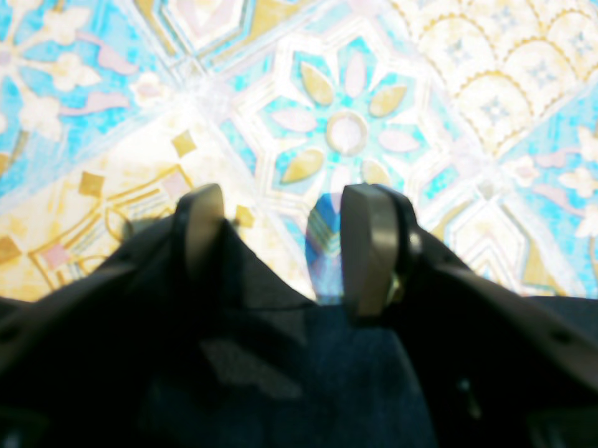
At what distance from the camera does the spot at (566, 59) appear?
=> roughly 15 centimetres
What is the distance between the camera and the spot at (446, 242)?
=> roughly 13 centimetres
The spot at (270, 79) is how far from the camera?
=> roughly 13 centimetres
How far is the spot at (446, 242) from the spot at (270, 79)?
=> roughly 9 centimetres
Is it more than 20 centimetres from the camera to the spot at (285, 108)? Return a boolean.
=> false
Estimate the camera's range to the spot at (375, 76).
=> roughly 13 centimetres
